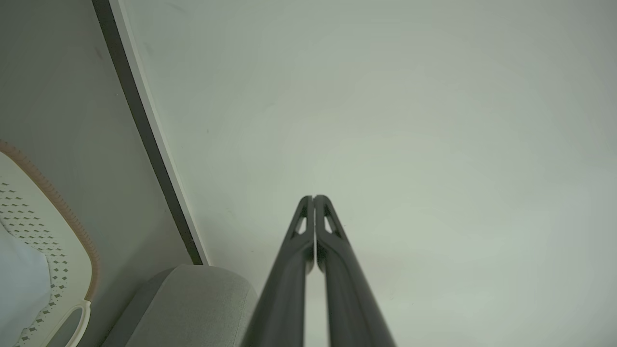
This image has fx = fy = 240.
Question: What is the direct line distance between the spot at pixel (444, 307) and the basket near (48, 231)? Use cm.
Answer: 132.8 cm.

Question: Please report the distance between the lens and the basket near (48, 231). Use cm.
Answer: 32.9 cm.

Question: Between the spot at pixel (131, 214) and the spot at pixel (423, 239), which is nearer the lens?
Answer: The spot at pixel (131, 214).

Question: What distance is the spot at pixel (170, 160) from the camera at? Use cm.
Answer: 68.8 cm.

